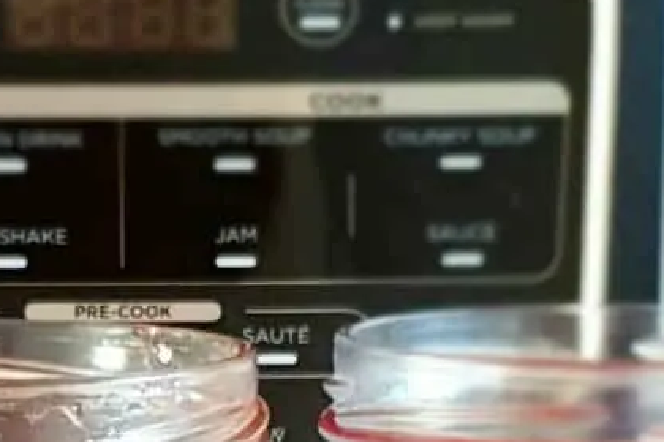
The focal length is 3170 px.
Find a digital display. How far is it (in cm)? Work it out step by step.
Location: (120, 7)
Opposite edges: (3, 7), (237, 8)
Span in the image = √((237 - 3)² + (8 - 7)²) = 234 px
Actual span ≈ 3.8 cm
Distance = focal length × actual span / span in the image = 3170 × 3.8 / 234 = 51.5 cm
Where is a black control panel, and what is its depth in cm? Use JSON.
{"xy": [135, 133], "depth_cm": 51.6}
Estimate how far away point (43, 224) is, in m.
0.517
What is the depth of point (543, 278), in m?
0.521
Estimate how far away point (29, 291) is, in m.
0.518
